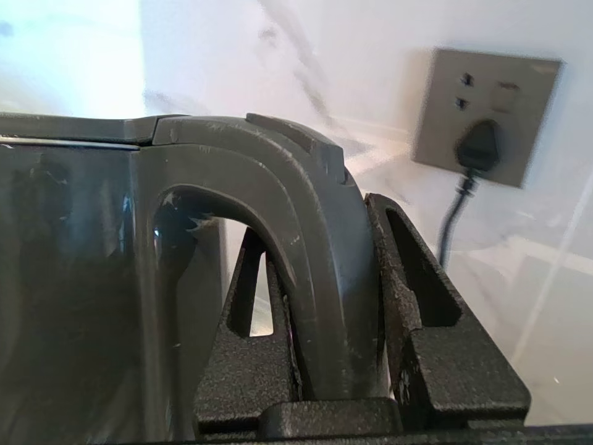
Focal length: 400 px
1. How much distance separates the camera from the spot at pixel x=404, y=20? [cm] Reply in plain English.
29.9 cm from the camera.
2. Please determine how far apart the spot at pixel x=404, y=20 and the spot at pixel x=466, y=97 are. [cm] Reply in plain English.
approx 7.6 cm
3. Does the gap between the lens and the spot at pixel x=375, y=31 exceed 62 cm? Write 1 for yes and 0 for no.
0
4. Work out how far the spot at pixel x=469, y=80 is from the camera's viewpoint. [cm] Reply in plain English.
Roughly 28.3 cm from the viewpoint.
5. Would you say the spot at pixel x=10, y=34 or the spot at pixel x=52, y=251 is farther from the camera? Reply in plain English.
The spot at pixel x=10, y=34 is further.
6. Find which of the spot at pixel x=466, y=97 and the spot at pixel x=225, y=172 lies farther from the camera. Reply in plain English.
I think the spot at pixel x=466, y=97.
